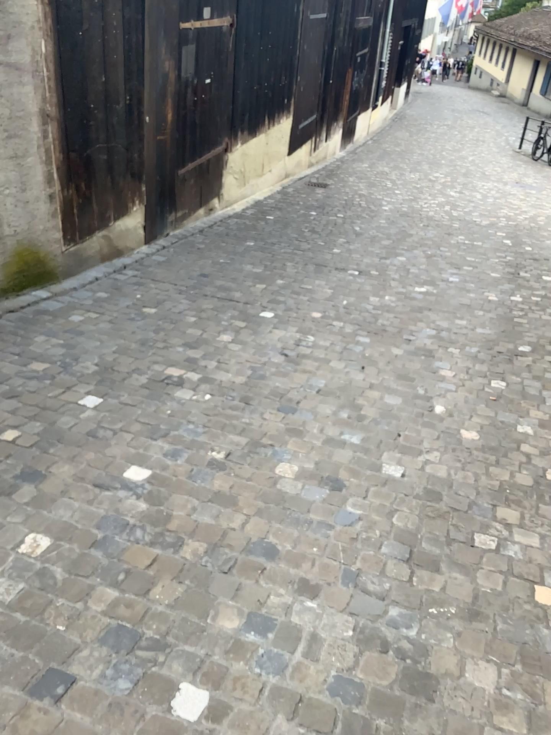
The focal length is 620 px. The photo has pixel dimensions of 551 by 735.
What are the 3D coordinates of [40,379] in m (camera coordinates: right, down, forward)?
(-1.19, 0.10, 3.12)

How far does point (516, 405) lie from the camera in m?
3.32

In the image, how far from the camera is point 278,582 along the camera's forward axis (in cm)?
196

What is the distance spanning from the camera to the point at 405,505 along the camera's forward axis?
7.92 ft

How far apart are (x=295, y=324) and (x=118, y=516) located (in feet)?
7.59

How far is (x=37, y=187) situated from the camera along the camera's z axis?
13.1 feet

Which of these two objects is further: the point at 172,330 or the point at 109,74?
the point at 109,74

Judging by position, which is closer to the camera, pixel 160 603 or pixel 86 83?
pixel 160 603

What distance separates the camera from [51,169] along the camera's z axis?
405 centimetres

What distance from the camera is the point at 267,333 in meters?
4.04

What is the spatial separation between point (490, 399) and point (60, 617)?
2479mm

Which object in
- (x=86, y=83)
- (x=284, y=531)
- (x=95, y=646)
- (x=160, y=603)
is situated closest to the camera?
(x=95, y=646)

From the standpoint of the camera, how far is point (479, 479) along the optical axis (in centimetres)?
263

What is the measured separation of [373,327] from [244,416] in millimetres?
1665

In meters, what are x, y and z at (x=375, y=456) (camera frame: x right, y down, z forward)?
(0.45, 0.43, 2.74)

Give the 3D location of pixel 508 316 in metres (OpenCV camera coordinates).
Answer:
(1.77, -0.33, 4.68)

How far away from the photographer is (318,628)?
1.80m

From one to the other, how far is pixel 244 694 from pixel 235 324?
9.08 ft

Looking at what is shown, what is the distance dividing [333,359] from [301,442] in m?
1.06

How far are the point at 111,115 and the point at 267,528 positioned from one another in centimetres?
362

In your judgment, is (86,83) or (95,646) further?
(86,83)

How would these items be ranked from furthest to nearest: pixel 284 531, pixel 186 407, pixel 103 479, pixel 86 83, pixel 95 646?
pixel 86 83
pixel 186 407
pixel 103 479
pixel 284 531
pixel 95 646

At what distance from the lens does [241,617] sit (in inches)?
71.3
